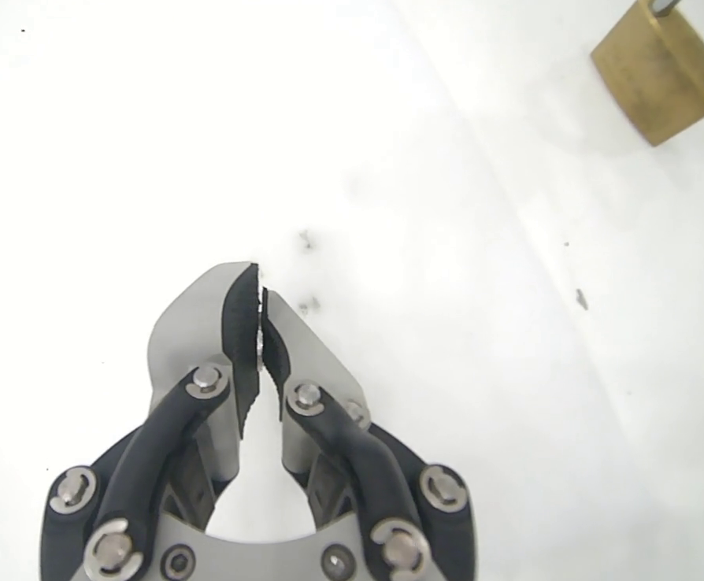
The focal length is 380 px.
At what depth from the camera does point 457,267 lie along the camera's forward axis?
0.16m

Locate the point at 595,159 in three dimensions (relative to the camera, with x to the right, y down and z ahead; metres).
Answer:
(0.097, -0.052, 0.168)

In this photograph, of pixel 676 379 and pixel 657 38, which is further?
pixel 676 379

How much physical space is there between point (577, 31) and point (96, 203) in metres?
0.23

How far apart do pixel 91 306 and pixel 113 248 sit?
31mm

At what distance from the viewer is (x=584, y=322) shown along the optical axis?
164mm

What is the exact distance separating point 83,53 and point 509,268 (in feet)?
0.76

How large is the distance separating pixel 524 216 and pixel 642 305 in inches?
2.22

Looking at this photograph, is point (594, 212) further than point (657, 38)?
Yes

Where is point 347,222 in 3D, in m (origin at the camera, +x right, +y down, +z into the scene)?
(-0.002, -0.029, 0.165)

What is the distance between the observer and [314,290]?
16.2 centimetres

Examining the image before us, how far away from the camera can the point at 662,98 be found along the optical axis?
15.0 centimetres

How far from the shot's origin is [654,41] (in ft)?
0.46

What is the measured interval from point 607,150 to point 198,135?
17.3 cm

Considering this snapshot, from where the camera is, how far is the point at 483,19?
0.17 m

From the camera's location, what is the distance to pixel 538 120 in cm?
16.9

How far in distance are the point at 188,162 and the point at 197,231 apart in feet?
0.11

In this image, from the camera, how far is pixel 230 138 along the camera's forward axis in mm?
166

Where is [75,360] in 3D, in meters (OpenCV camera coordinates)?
(-0.134, 0.034, 0.160)

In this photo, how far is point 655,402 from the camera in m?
0.16

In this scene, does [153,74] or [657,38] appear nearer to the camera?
[657,38]
